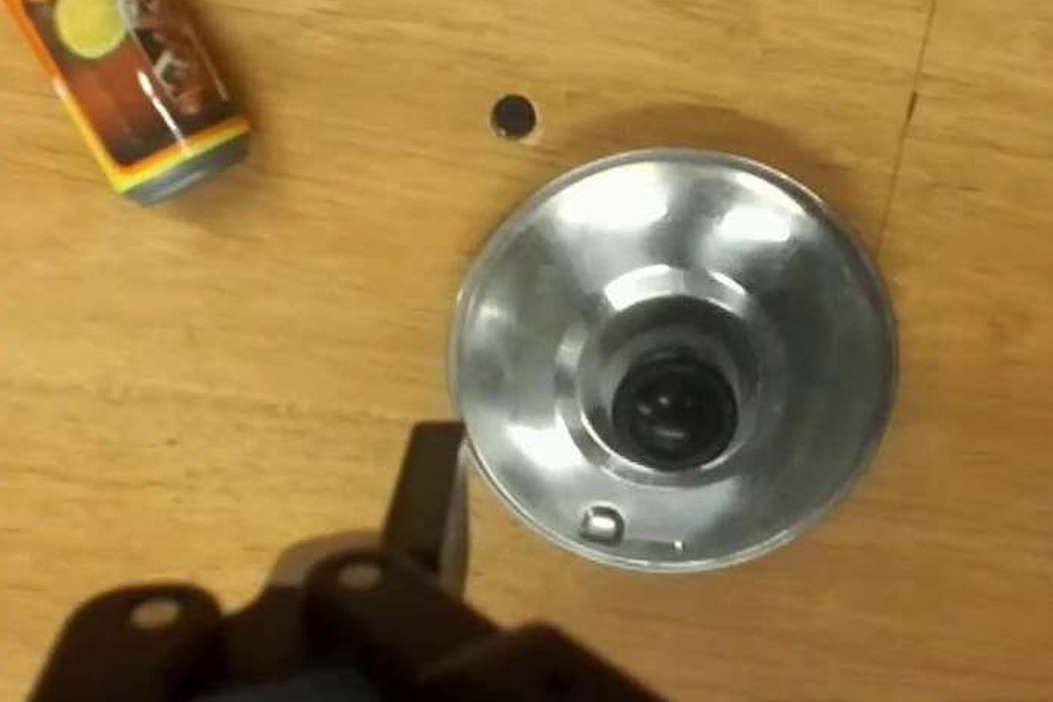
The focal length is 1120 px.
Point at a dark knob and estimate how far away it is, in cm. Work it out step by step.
Pixel: (675, 413)
Opposite edges: (612, 411), (736, 411)
Span in the image = 736 - 612 = 124 px
Physical span: about 2.5 cm
Depth = focal length * physical span / span in the image = 1120 * 2.5 / 124 = 22.6 cm
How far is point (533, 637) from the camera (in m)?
0.096
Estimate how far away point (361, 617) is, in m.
0.107
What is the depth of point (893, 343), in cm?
23.7
